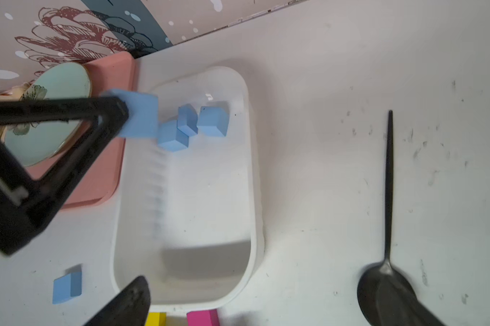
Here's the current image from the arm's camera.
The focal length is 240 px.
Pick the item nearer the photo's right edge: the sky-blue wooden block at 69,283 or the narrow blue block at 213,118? The narrow blue block.
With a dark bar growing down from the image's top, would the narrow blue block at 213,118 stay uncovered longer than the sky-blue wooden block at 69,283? No.
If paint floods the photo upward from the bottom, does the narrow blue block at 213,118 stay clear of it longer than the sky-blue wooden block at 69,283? Yes.
